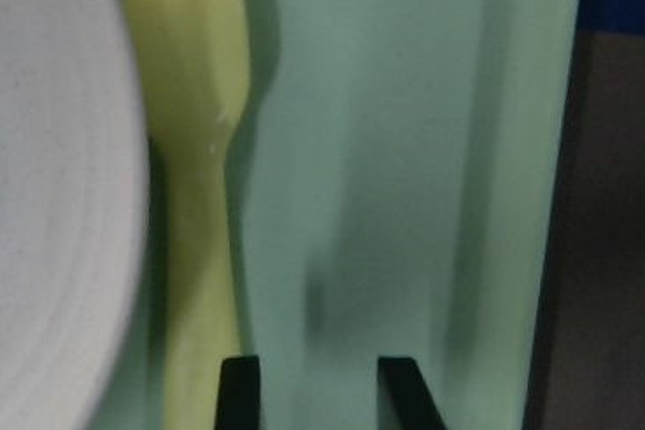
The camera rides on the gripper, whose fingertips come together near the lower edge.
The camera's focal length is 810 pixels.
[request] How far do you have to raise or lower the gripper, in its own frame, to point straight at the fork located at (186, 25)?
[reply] up 7.5 centimeters
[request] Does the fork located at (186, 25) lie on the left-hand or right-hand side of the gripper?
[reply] left
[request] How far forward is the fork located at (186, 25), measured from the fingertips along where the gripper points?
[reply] 1.5 centimeters
